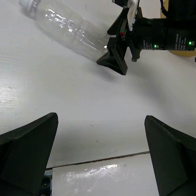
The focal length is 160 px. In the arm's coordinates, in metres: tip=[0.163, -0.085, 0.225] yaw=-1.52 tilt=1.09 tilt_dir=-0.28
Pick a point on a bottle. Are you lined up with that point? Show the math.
Bottle: pixel (64, 27)
Going straight down, the gripper lands at: (48, 117)
Offset right in the picture: about 0.022 m
Offset up in the picture: about 0.202 m
Picture right, in the arm's axes = (cos(yaw), sin(yaw)) = (cos(-1.52), sin(-1.52)) = (0.051, -0.999)
Picture up, in the arm's axes = (-sin(yaw), cos(yaw)) = (0.999, 0.051)
Move = offset right * picture right + offset up * picture up = 0.022 * (0.051, -0.999) + 0.202 * (0.999, 0.051) = (0.203, -0.012) m
Target = tip + move = (0.163, -0.085) + (0.203, -0.012) = (0.366, -0.097) m
Length of the move = sqrt(0.203^2 + (-0.012)^2) = 0.203 m
Lined up (within 0.02 m)? 0.203 >= 0.02, so no
